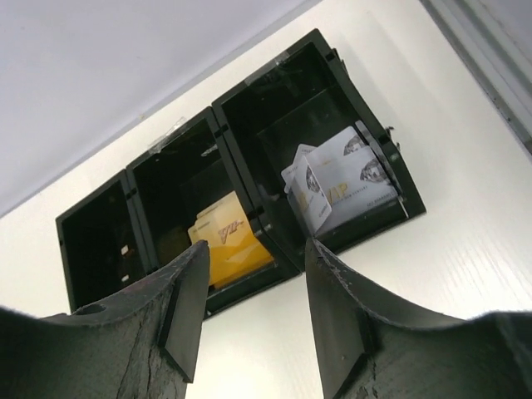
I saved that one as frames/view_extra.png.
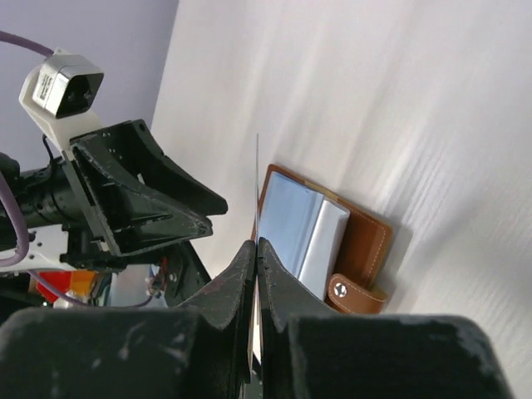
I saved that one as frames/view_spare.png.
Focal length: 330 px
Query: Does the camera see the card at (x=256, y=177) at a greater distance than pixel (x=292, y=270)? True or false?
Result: True
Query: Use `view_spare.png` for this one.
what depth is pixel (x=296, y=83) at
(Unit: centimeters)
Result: 32.1
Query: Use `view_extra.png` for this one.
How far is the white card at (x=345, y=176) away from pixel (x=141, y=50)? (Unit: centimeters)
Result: 29.2
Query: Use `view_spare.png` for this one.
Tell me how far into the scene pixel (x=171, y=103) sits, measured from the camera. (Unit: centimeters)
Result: 62.4
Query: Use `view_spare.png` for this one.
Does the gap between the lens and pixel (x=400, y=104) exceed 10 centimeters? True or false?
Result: True
